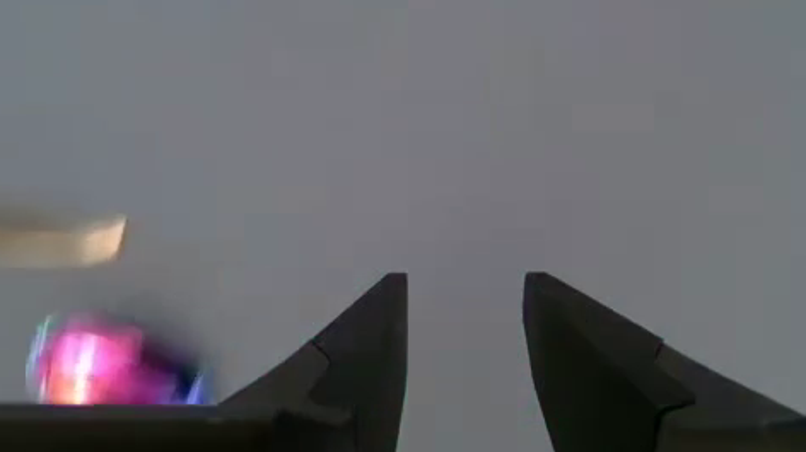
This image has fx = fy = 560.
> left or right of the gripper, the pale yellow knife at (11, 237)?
left
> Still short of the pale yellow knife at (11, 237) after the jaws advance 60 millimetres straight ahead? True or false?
True
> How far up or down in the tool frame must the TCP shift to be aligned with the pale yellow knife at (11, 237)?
Down: 36 millimetres
